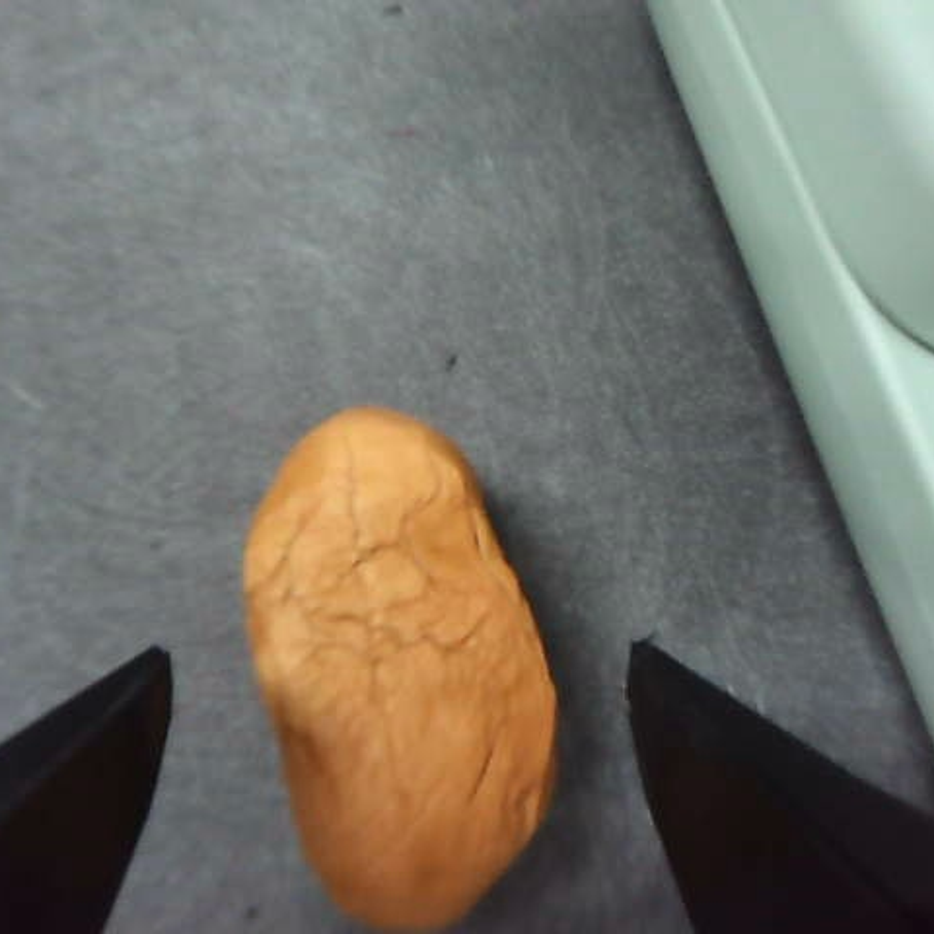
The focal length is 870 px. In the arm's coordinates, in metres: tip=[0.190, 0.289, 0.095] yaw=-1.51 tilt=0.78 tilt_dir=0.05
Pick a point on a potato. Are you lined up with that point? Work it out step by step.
Potato: at (399, 763)
Where the gripper would land if lowered vertically: (402, 698)
Error right in the picture ~ -0.001 m
Error up in the picture ~ -0.010 m
Picture right, in the arm's axes = (cos(yaw), sin(yaw)) = (cos(-1.51), sin(-1.51)) = (0.061, -0.998)
Picture up, in the arm's axes = (-sin(yaw), cos(yaw)) = (0.998, 0.061)
Move = error right * picture right + error up * picture up = -0.001 * (0.061, -0.998) + (-0.010) * (0.998, 0.061) = (-0.010, 0.000) m
New position = tip + move = (0.190, 0.289) + (-0.010, 0.000) = (0.180, 0.289) m
Distance to move = sqrt((-0.010)**2 + 0.000**2) = 0.010 m
Lined up (within 0.02 m)? 0.010 < 0.02, so yes
